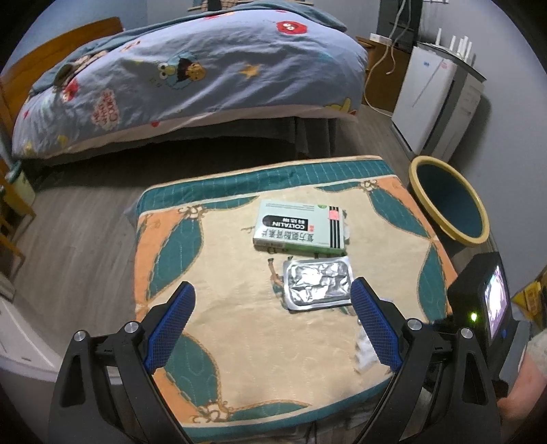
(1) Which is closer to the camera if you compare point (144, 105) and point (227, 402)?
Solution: point (227, 402)
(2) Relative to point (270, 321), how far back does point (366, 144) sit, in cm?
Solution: 65.2
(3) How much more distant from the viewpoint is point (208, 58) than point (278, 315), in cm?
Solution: 15.4
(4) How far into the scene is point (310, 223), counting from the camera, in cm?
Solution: 30.0
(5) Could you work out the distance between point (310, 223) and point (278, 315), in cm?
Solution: 13.6
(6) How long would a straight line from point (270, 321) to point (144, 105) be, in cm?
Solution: 66.5
